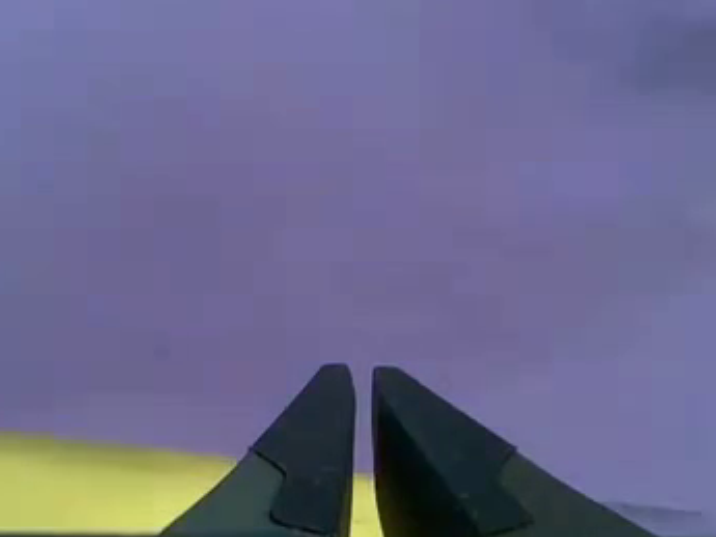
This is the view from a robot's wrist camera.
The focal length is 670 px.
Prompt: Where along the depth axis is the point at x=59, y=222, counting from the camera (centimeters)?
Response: 15.9 cm

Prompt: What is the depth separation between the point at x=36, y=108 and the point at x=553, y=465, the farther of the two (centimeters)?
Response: 7.0 cm

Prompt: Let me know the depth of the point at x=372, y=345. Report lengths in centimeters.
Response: 19.5 cm

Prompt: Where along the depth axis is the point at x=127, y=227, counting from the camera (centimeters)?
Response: 16.6 cm

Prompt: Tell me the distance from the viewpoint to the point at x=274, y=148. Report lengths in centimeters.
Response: 17.9 cm

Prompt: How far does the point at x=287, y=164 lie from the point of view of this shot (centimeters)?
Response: 18.1 cm

